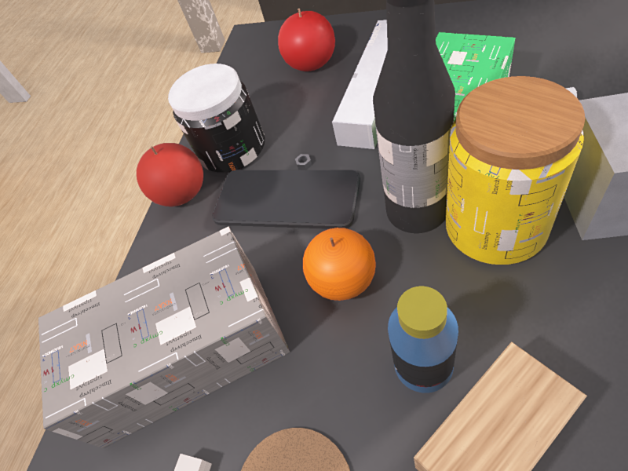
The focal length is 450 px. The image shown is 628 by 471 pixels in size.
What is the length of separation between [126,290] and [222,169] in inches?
7.86

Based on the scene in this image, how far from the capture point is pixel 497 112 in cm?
31.4

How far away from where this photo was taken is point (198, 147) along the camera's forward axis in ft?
1.635

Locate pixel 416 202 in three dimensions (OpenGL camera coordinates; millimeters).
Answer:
(89, 29, -393)

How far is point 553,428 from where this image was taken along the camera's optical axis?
280mm

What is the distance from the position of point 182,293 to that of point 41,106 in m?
2.421

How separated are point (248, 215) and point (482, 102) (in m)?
0.254

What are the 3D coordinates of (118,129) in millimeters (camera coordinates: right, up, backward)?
(-884, 480, -2049)

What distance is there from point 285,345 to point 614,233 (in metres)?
0.294

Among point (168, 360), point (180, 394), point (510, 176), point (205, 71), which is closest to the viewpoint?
point (510, 176)

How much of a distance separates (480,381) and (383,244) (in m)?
0.163

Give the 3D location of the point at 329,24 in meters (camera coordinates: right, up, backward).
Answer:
(0.019, 0.267, -0.575)

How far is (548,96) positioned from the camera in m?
0.313

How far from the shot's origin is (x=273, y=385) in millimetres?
375

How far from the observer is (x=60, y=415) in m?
0.319

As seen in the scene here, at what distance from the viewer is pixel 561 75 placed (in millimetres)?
511

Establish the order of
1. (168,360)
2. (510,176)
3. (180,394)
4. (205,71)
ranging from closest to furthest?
1. (510,176)
2. (168,360)
3. (180,394)
4. (205,71)

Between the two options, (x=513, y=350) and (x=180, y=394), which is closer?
(x=513, y=350)

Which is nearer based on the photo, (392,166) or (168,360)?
(168,360)

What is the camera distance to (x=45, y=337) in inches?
14.15

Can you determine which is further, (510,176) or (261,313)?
(261,313)

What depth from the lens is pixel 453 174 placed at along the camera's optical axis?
0.347 m
